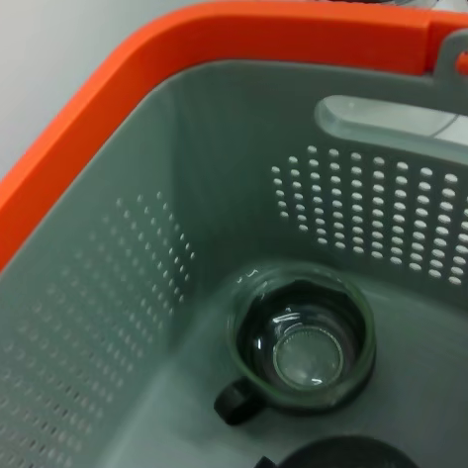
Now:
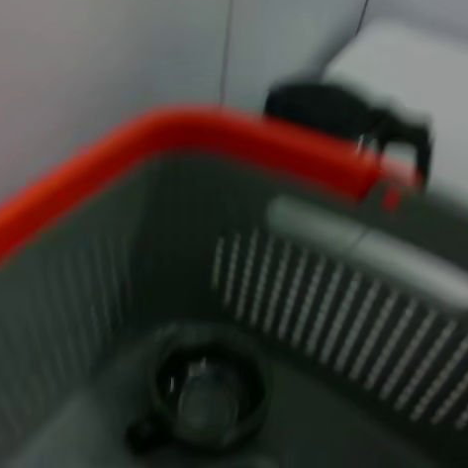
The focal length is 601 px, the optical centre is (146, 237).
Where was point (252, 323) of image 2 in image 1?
[340, 248]
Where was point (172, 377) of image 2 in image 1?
[257, 332]
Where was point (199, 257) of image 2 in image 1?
[256, 191]
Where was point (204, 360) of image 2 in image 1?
[289, 306]
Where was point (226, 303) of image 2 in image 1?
[303, 235]
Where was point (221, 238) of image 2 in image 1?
[275, 169]
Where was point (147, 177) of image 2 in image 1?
[164, 118]
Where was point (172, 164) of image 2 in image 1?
[188, 94]
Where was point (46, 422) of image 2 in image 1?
[135, 404]
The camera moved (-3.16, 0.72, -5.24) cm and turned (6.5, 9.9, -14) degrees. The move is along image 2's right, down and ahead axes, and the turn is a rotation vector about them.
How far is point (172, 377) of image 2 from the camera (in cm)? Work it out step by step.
In image 1: (257, 332)
Lens distortion: small
Without the rotation = (257, 332) rotated by (-6.5, -9.9, 14) degrees = (119, 413)
Shift in x = 119 - 172 = -53 px
Pixels from centre = 119 - 146 = -27 px
Depth = (focal length × move right - pixels from centre × move ahead) / shift = (601 × (-3.16) - (-27) × (-5.24)) / (-53) = (-1899.16 - 141.48) / (-53) = -2040.64 / (-53) = 38.5 cm
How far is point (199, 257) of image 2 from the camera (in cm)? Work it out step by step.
In image 1: (256, 191)
Lens distortion: small
Without the rotation = (256, 191) rotated by (-6.5, -9.9, 14) degrees = (151, 274)
Shift in x = 151 - 199 = -48 px
Pixels from centre = 151 - 146 = 5 px
Depth = (focal length × move right - pixels from centre × move ahead) / shift = (601 × (-3.16) - 5 × (-5.24)) / (-48) = (-1899.16 - (-26.2)) / (-48) = -1872.96 / (-48) = 39.0 cm
